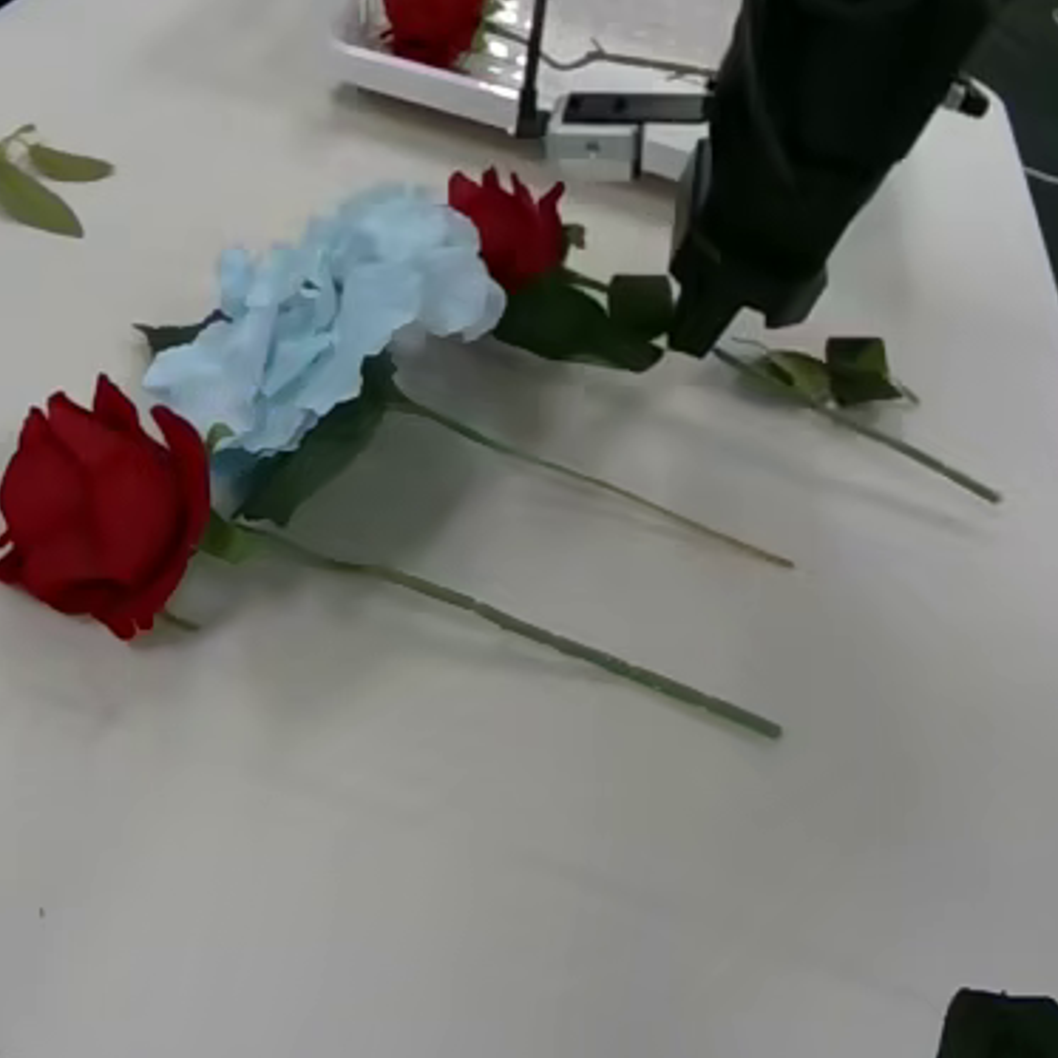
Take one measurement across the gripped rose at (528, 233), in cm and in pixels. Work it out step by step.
True size ≈ 5.4 cm
Edges: (492, 172), (551, 271)
Apparent size = sqrt((551 - 492)^2 + (271 - 172)^2) = 115 px
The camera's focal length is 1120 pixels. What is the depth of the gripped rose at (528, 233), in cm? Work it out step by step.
Distance from the camera = focal length * true size / apparent size = 1120 * 5.4 / 115 = 52.6 cm
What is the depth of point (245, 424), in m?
0.425
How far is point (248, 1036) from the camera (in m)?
0.323
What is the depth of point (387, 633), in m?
0.434
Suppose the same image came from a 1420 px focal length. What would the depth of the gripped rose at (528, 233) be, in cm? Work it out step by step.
Distance from the camera = focal length * true size / apparent size = 1420 * 5.4 / 115 = 66.7 cm
